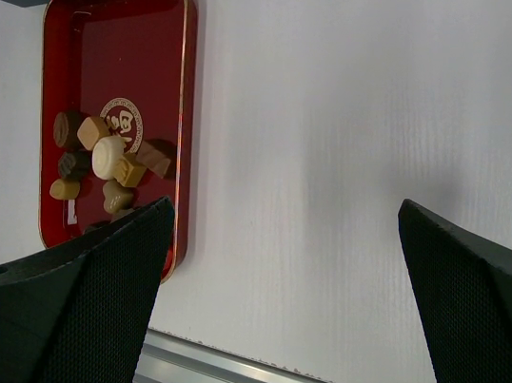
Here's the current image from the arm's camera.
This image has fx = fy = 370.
(1) Can I get the width of the dark chocolate at pixel [73, 165]? No need to be exact.
Solution: ~28mm
(2) distance camera the dark chocolate at pixel [73, 165]
No need to be exact.
Solution: ~326mm
(3) Length of the straight line joining the red tray at pixel [120, 37] and the dark chocolate at pixel [73, 165]? No need to be exact.
Solution: ~120mm
(4) Tell me how far into the scene the red tray at pixel [120, 37] sits, measured from the camera. No need to be exact.
Solution: ~319mm
